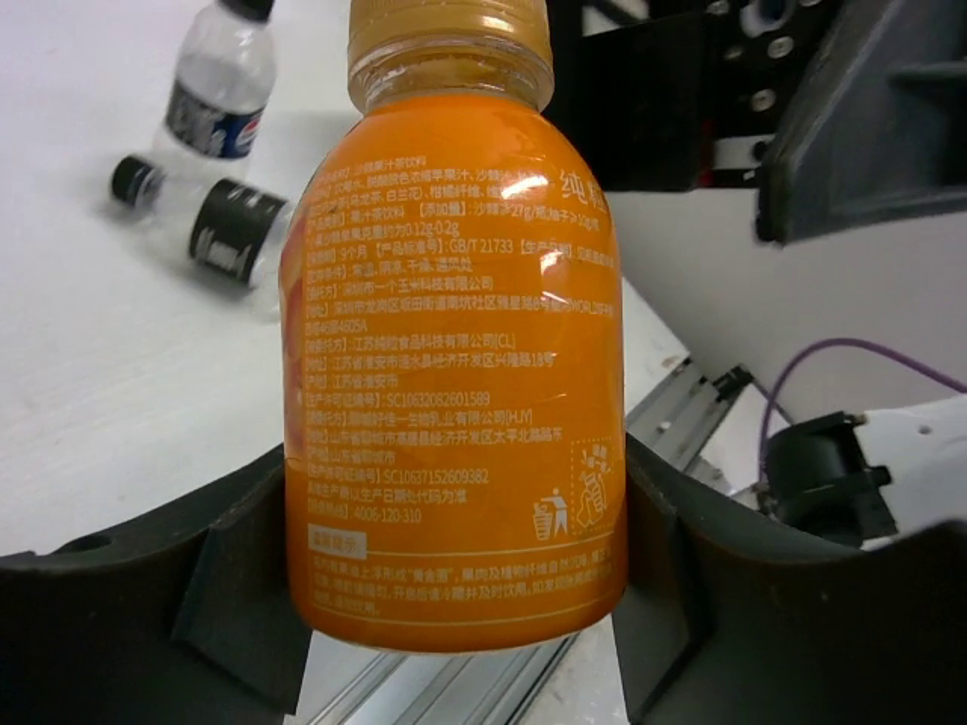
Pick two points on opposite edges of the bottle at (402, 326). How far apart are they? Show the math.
True span ~ 5.7 cm
Edges: (282, 329), (619, 321)
Span in the image = sqrt((619 - 282)**2 + (329 - 321)**2) = 337 px
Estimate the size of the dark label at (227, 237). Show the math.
True span ~ 5.6 cm
Edges: (213, 268), (251, 187)
Span in the image = sqrt((251 - 213)**2 + (268 - 187)**2) = 89 px
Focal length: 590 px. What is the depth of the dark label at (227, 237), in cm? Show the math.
Depth = focal length * true span / span in the image = 590 * 5.6 / 89 = 37.1 cm
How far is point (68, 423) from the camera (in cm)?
29.4
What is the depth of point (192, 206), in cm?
38.3
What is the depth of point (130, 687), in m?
0.065
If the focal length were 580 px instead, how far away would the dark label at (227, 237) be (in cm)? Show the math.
Depth = focal length * true span / span in the image = 580 * 5.6 / 89 = 36.5 cm
